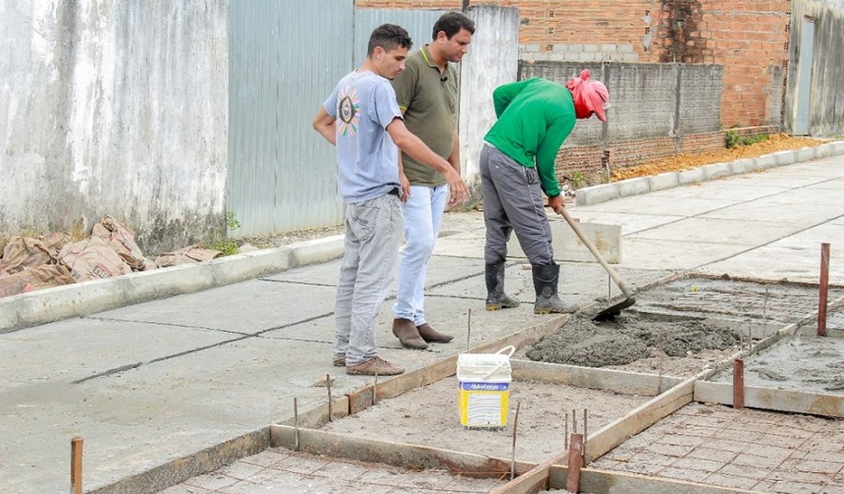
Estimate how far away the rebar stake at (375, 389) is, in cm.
656.6
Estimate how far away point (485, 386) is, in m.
6.05
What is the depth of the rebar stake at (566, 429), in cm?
562.9
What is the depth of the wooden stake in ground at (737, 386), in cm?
645.3
